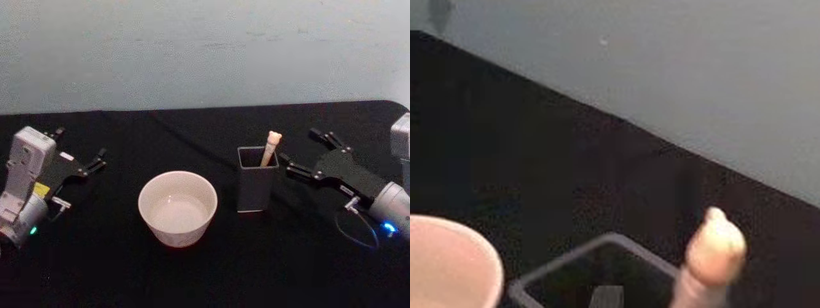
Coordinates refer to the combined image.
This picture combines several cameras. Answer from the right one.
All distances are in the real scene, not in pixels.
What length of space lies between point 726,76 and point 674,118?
0.287 feet

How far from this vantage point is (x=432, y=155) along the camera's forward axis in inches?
23.74

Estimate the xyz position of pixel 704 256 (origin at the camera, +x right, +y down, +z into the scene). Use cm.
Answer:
(2.9, 3.2, 20.1)

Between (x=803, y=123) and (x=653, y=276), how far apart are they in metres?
0.304

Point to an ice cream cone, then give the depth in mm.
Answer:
(698, 283), 206 mm

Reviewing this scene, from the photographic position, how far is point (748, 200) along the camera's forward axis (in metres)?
0.516

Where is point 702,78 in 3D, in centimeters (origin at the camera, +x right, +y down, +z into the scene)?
(8.1, -6.9, 57.2)

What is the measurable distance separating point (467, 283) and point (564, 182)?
20.6 centimetres

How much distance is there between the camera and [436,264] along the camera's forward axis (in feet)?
1.203

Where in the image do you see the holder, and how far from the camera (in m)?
[559,289], 0.247 m

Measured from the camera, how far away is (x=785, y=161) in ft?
1.743

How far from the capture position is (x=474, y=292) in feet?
1.149

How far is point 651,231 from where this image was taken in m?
0.485

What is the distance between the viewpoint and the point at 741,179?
547 millimetres

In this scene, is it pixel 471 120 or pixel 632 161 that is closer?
pixel 632 161

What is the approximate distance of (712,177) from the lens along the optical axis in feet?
1.810

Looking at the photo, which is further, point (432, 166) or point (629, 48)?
point (629, 48)

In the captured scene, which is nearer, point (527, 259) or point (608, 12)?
point (527, 259)

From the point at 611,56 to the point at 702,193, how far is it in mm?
201
